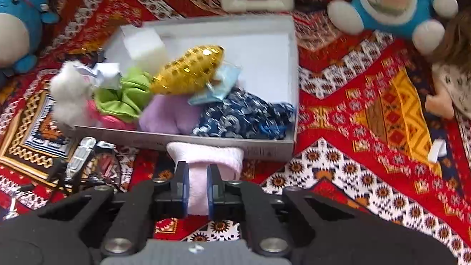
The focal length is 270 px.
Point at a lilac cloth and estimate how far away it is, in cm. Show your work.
Position in the image: (164, 116)
Endpoints: (142, 112), (201, 115)
Size in pixels = sqrt((201 - 142)^2 + (115 - 112)^2) = 59 px
Actual size ≈ 6.8 cm
Distance = focal length * actual size / size in pixels = 270 * 6.8 / 59 = 31.1 cm
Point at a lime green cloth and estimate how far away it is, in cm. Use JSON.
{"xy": [125, 95], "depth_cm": 30.5}
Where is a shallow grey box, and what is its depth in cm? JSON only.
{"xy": [272, 150], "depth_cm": 24.1}
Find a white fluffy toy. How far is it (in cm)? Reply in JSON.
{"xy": [72, 95], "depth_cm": 31.4}
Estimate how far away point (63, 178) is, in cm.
19.6
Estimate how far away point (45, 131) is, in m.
0.366
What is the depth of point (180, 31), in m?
0.435
